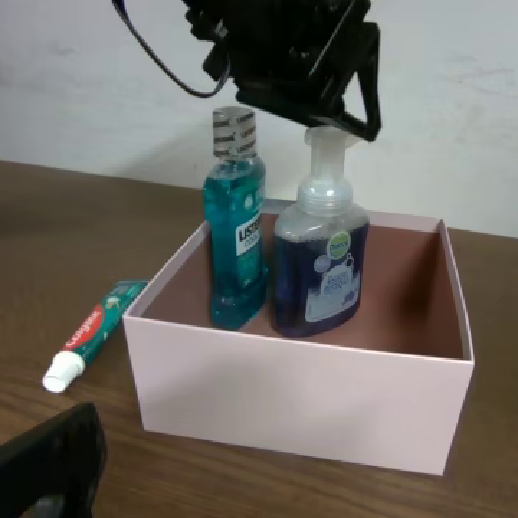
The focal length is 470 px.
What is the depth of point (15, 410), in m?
0.307
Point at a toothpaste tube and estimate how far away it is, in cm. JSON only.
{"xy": [78, 353], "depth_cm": 33.5}
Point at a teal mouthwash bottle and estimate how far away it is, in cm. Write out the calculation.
Pixel: (235, 184)
Edge pixels: (206, 218), (261, 217)
Apparent span = sqrt((261 - 206)^2 + (218 - 217)^2) = 55 px
Real span: about 4.1 cm
Depth = focal length * real span / apparent span = 470 * 4.1 / 55 = 35.0 cm
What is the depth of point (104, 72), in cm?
63.5
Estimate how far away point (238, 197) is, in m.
0.336
